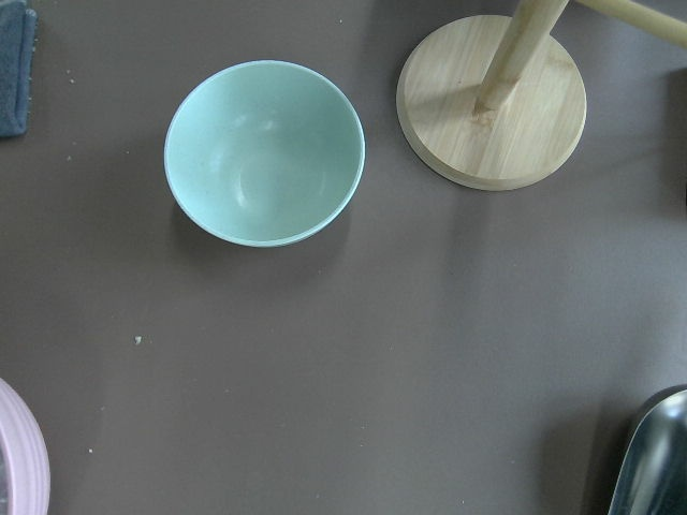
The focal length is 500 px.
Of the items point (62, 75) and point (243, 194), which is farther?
point (62, 75)

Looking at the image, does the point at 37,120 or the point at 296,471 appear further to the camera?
the point at 37,120

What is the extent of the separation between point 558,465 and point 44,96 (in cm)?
48.4

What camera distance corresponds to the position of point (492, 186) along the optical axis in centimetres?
38.2

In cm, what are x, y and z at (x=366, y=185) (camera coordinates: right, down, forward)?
(1.7, -5.5, 38.8)

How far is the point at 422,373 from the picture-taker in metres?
0.356

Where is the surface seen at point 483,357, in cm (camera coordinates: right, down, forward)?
(10.0, 7.4, 35.9)

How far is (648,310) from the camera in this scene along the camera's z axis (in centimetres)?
36.6

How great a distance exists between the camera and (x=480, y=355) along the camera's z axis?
35.9 cm

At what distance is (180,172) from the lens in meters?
0.339

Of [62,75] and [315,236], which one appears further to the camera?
[62,75]

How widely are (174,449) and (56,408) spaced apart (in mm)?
90

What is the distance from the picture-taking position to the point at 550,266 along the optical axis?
0.374 m

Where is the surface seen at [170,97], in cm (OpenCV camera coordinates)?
(-14.2, -13.0, 40.4)

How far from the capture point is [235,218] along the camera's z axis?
36.3 centimetres

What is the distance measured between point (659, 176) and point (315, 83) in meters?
0.278

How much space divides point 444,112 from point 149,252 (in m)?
0.252

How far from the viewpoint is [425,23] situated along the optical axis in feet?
1.378

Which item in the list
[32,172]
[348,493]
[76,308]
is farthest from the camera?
[32,172]

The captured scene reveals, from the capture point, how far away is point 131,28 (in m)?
0.418

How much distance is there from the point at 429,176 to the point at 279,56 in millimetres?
161

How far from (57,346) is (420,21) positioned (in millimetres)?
384

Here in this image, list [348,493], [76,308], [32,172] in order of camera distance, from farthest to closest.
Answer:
[32,172] > [76,308] > [348,493]
